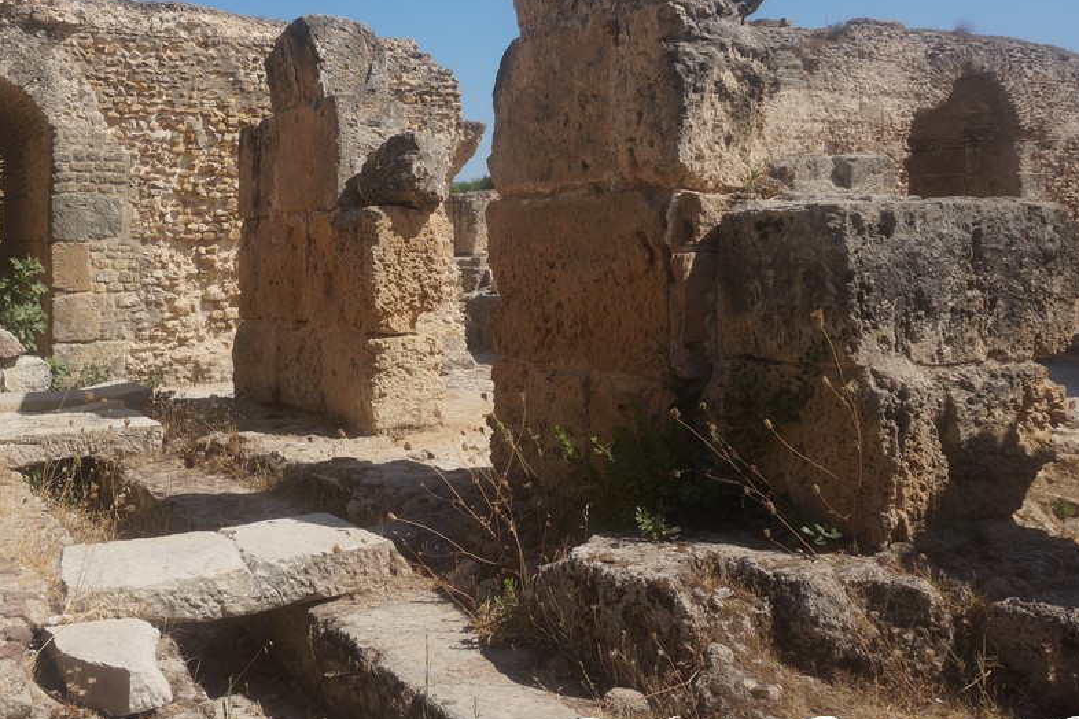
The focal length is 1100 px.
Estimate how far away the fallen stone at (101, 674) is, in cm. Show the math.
Opposite edges: (45, 644), (158, 644)
Real size ≈ 33.4 cm
Apparent size = 158 - 45 = 113 px
Distance from the camera = focal length * real size / apparent size = 1100 * 33.4 / 113 = 325.1 cm
